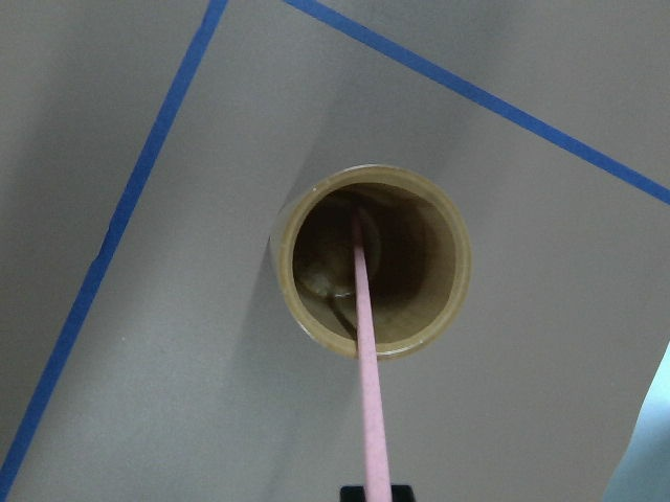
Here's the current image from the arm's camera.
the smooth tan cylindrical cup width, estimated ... 0.081 metres.
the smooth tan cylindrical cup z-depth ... 0.227 metres.
